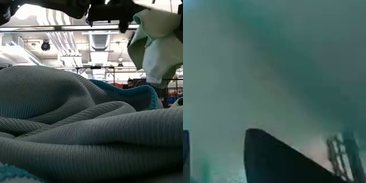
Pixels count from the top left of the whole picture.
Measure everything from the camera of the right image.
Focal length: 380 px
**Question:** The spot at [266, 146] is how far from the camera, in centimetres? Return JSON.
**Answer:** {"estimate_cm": 9.5}

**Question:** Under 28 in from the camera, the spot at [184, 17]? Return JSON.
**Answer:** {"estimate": true}

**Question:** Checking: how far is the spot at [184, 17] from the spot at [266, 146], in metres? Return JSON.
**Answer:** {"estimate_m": 0.269}

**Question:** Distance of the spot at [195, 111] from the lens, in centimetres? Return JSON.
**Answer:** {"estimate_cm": 31.0}

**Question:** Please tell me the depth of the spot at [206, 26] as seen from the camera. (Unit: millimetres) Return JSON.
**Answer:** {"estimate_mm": 343}

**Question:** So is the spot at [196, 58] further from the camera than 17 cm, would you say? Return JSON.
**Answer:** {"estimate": true}

